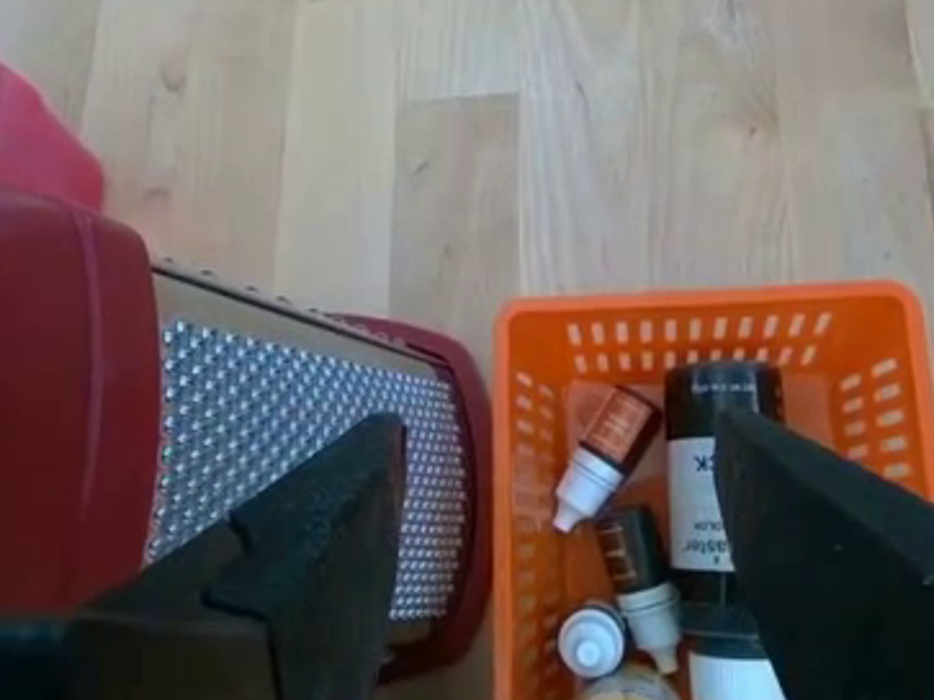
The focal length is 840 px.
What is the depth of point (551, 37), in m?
0.322
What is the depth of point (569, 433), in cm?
27.4
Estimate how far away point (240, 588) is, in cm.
6.2
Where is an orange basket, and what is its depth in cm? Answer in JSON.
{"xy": [840, 333], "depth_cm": 23.7}
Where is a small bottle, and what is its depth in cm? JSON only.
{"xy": [616, 438], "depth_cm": 25.7}
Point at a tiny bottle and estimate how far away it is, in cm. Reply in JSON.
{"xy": [593, 629], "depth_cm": 22.2}
